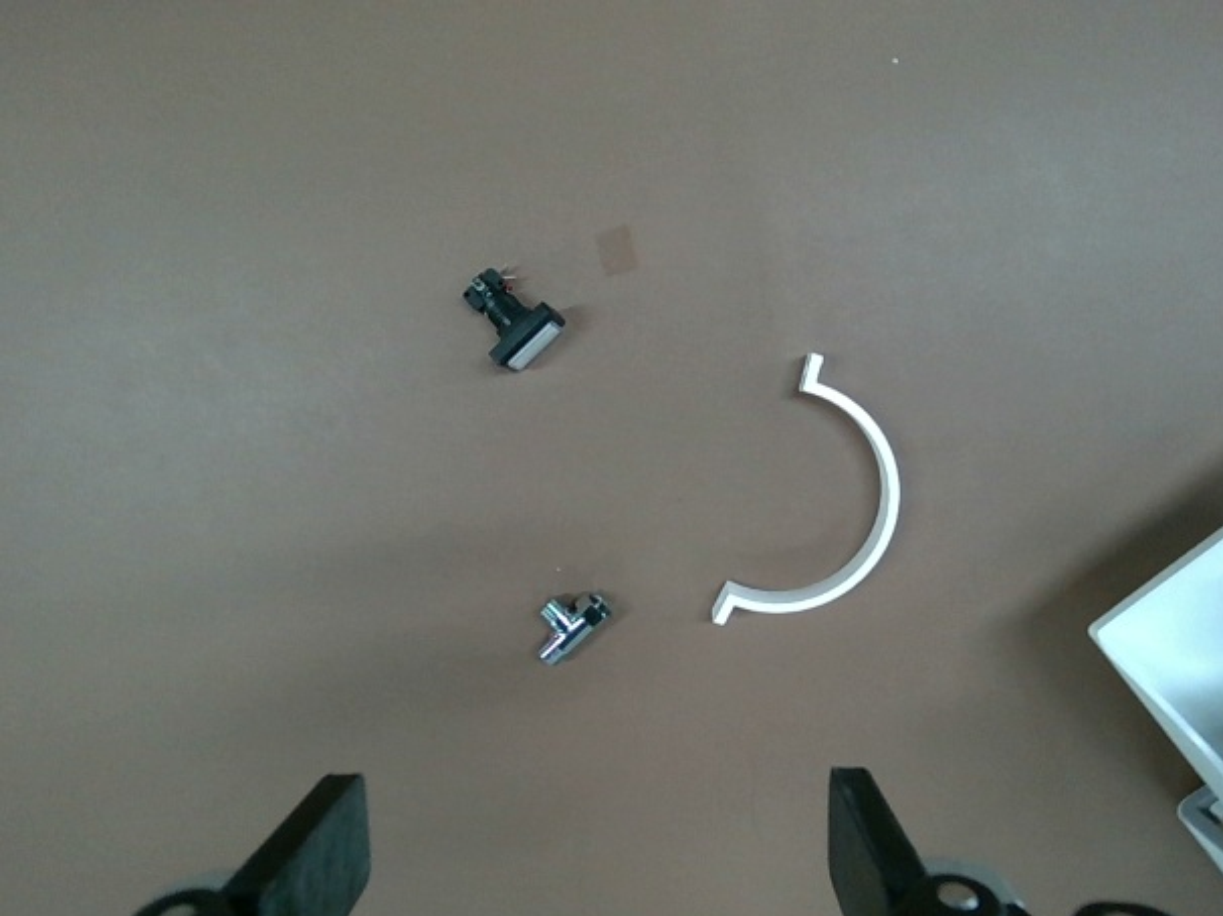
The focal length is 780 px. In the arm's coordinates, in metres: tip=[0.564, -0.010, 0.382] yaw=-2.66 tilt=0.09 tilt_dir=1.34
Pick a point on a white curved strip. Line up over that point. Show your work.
White curved strip: at (737, 596)
Going straight down, the gripper lands at: (671, 493)
Gap right in the picture ~ 0.046 m
Gap up in the picture ~ -0.070 m
Picture right, in the arm's axes = (cos(yaw), sin(yaw)) = (cos(-2.66), sin(-2.66)) = (-0.886, -0.463)
Picture up, in the arm's axes = (-sin(yaw), cos(yaw)) = (0.463, -0.886)
Move = gap right * picture right + gap up * picture up = 0.046 * (-0.886, -0.463) + (-0.070) * (0.463, -0.886) = (-0.073, 0.041) m
Target = tip + move = (0.564, -0.010) + (-0.073, 0.041) = (0.491, 0.031) m
Length of the move = sqrt((-0.073)**2 + 0.041**2) = 0.084 m
Already lined up (within 0.02 m)? 0.084 >= 0.02, so no
